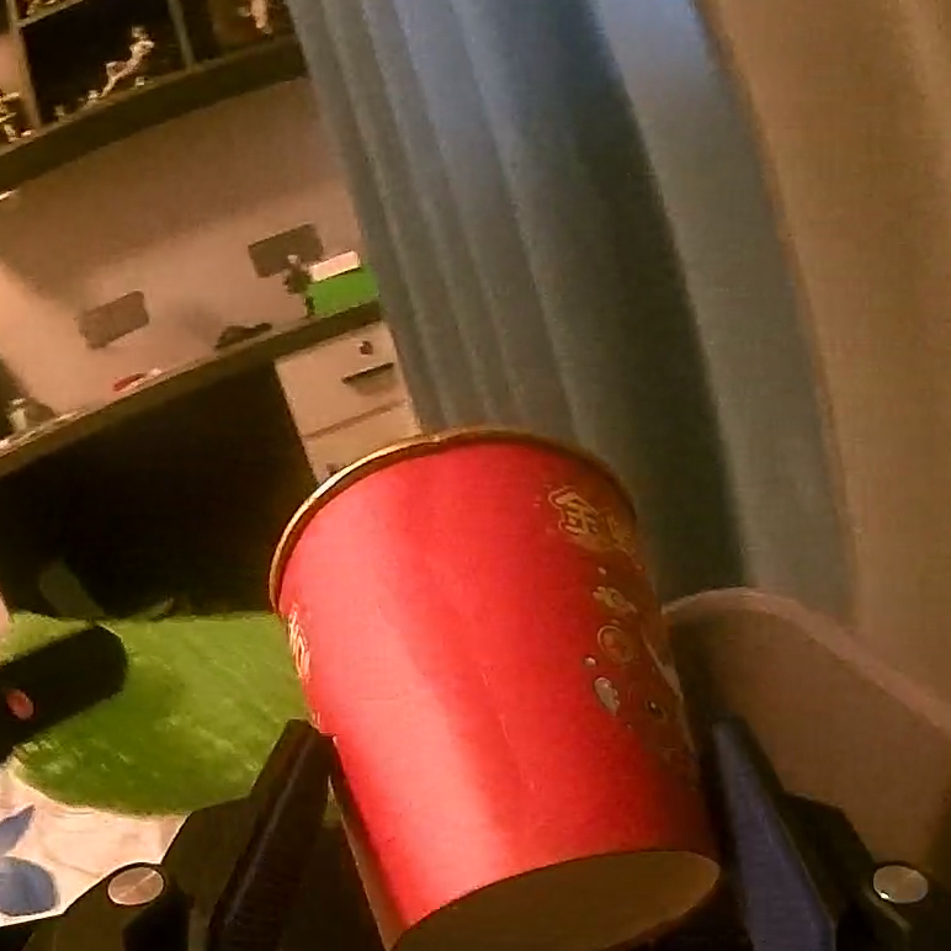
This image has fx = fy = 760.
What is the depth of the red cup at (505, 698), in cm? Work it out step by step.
True size ~ 5.2 cm
Opposite edges: (337, 746), (667, 653)
Size in the image = sqrt((667 - 337)**2 + (746 - 653)**2) = 343 px
Depth = focal length * true size / size in the image = 760 * 5.2 / 343 = 11.5 cm
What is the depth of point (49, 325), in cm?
152.2
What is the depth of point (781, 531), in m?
0.482
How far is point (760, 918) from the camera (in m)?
0.082
